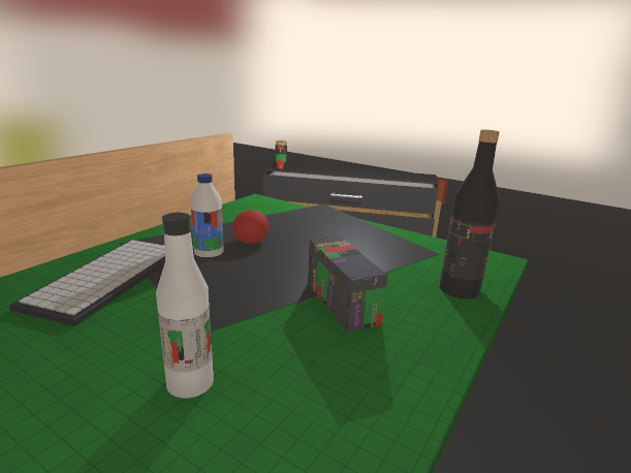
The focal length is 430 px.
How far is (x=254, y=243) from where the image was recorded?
3.224 ft

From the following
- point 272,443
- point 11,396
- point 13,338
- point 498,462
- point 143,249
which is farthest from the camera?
point 498,462

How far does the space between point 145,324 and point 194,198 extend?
29.9cm

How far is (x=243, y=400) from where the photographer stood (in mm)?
539

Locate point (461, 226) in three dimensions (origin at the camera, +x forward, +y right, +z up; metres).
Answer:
(0.763, 0.257, 0.017)

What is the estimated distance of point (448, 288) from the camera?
812mm

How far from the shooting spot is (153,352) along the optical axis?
617mm

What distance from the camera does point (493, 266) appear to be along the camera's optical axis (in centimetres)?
94.1

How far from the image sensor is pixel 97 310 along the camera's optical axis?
0.706 meters

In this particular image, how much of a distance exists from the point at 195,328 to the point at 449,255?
1.611ft

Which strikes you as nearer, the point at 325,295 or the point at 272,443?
the point at 272,443

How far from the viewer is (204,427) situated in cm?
49.6

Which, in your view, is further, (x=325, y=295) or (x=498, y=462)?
(x=498, y=462)

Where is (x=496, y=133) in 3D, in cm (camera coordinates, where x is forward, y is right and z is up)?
(71.5, 29.8, 16.9)

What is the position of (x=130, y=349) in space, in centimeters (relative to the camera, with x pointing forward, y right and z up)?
(62.2, -26.9, -16.5)

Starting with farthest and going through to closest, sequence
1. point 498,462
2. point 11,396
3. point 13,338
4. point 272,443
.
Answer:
point 498,462 > point 13,338 > point 11,396 > point 272,443

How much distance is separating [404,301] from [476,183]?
24.2 centimetres

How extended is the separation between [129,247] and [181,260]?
0.495 metres

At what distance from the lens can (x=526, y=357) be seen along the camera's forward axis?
78.57 inches

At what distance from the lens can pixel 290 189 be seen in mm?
2176

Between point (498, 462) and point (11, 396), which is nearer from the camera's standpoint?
point (11, 396)

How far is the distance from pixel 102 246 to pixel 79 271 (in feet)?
0.528

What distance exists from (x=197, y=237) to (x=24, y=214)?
372mm
